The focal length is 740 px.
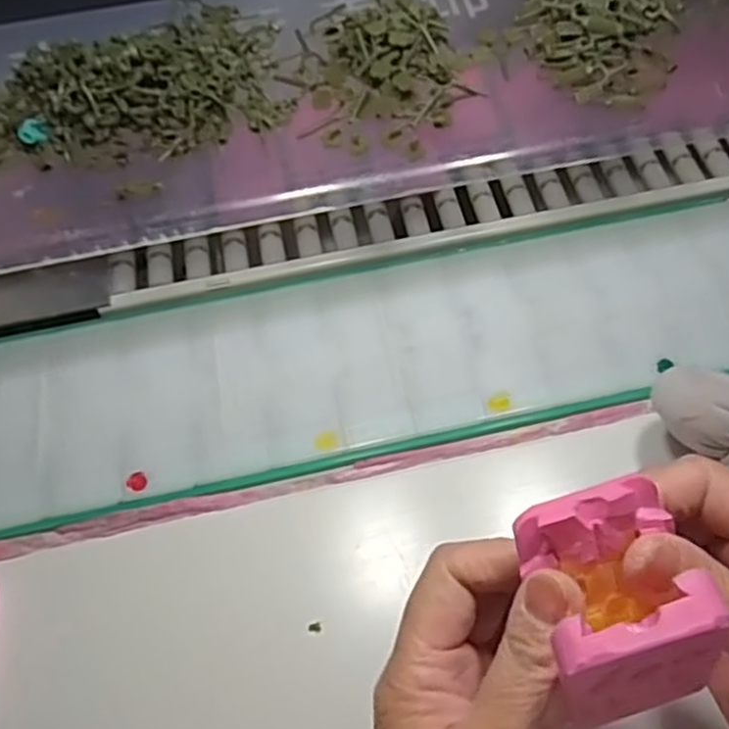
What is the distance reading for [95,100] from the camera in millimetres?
371

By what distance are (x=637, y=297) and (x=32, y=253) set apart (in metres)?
0.32

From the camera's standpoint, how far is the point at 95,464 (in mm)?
401

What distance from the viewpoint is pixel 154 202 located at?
36.4cm

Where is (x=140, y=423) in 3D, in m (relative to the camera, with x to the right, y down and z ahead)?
(-0.118, 0.031, 0.409)

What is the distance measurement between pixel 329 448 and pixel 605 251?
0.20 meters

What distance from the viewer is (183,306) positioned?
0.45 metres

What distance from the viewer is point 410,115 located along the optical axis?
1.225ft

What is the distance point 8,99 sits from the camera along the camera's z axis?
400 millimetres

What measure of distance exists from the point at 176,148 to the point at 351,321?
0.13 meters

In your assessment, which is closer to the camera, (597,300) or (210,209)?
(210,209)

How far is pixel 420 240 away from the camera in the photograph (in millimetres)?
467

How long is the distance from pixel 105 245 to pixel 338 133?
125 mm

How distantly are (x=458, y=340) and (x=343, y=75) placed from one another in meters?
0.15

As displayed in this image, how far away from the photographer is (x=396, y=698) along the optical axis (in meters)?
0.23

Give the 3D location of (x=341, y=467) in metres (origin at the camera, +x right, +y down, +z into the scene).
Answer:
(-0.011, 0.054, 0.395)

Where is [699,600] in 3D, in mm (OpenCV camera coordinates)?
(84, 59, 181)

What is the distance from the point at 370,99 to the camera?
379 mm

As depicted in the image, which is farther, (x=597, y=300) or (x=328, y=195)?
(x=597, y=300)

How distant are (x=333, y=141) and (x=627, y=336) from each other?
0.19 meters

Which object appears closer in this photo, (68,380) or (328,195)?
(328,195)
